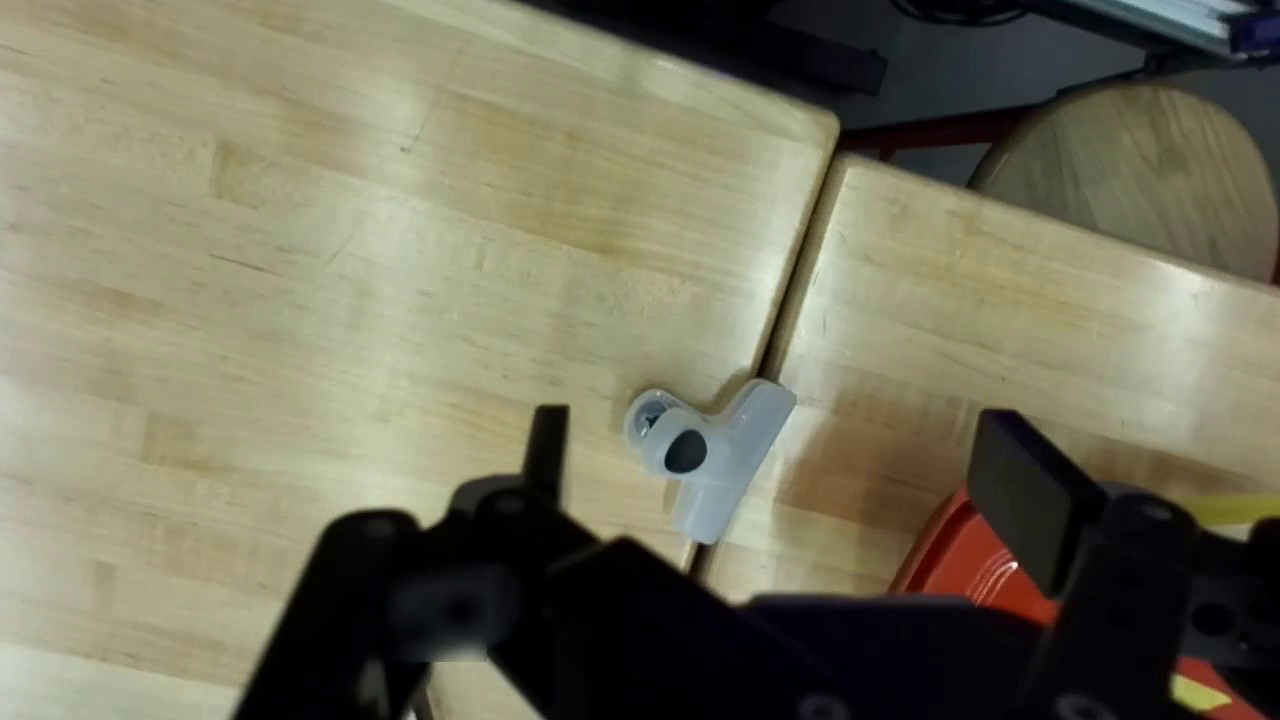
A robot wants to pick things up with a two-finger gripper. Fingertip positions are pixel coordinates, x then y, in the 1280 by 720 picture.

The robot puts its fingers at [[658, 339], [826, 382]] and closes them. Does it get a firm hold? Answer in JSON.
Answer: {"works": false, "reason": "slips"}

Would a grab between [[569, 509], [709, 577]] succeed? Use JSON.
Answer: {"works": false, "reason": "misses"}

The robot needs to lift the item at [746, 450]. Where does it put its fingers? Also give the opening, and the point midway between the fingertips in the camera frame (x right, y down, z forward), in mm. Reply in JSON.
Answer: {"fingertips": [[620, 415], [767, 485]], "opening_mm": 82, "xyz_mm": [26, 44, 358]}

